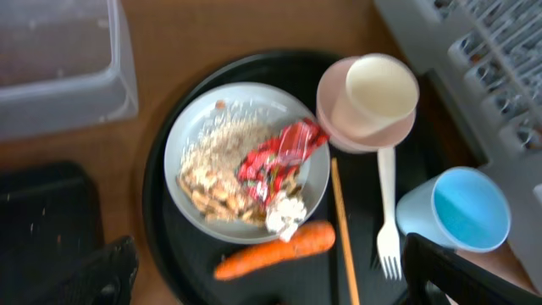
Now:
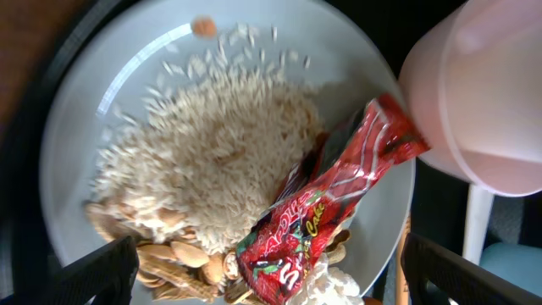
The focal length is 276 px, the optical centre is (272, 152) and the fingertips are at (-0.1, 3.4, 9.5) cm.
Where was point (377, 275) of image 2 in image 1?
[317, 203]
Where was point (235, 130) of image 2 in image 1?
[235, 140]
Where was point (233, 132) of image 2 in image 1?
[234, 141]
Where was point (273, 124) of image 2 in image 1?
[252, 136]
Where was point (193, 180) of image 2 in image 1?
[218, 159]
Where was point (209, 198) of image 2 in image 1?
[225, 166]
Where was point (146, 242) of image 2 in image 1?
[201, 191]
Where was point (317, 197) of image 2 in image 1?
[271, 158]
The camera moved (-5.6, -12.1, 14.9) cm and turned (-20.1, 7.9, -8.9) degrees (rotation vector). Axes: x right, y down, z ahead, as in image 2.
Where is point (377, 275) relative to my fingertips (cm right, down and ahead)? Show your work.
In image 1: (317, 203)
Lens distortion: small
With the camera's turn undone = (317, 203) rotated by (20.1, -7.9, 8.9) degrees = (277, 109)
Parallax in y = 109 - 275 = -166 px
Pixels from centre = 109 - 152 = -43 px
Depth = (focal length * move down - pixels from centre * move ahead) / parallax = (276 * (-12.1) - (-43) * 14.9) / (-166) = (-3339.6 - (-640.7)) / (-166) = -2698.9 / (-166) = 16.3 cm
Right of the camera = (x - centre x) * depth / focal length = (377 - 272) * 16.3 / 276 = 6.2 cm
Down from the camera = (y - centre y) * depth / focal length = (275 - 152) * 16.3 / 276 = 7.3 cm
Offset = (right, down, depth) - fingertips = (6.2, 7.3, 16.3) - (-0.1, 3.4, 9.5) = (6.3, 3.9, 6.8) cm
Would the fingertips close on that exact spot? no
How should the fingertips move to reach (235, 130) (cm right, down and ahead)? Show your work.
In image 1: (235, 140)
Lens distortion: small
With the camera's turn undone = (235, 140) rotated by (20.1, -7.9, 8.9) degrees = (201, 26)
Parallax in y = 26 - 130 = -104 px
Pixels from centre = 26 - 152 = -126 px
Depth = (focal length * move down - pixels from centre * move ahead) / parallax = (276 * (-12.1) - (-126) * 14.9) / (-104) = (-3339.6 - (-1877.4)) / (-104) = -1462.2 / (-104) = 14.1 cm
Right of the camera = (x - centre x) * depth / focal length = (235 - 272) * 14.1 / 276 = -1.9 cm
Down from the camera = (y - centre y) * depth / focal length = (130 - 152) * 14.1 / 276 = -1.1 cm
Offset = (right, down, depth) - fingertips = (-1.9, -1.1, 14.1) - (-0.1, 3.4, 9.5) = (-1.8, -4.5, 4.6) cm
Would the fingertips close on that exact spot? no
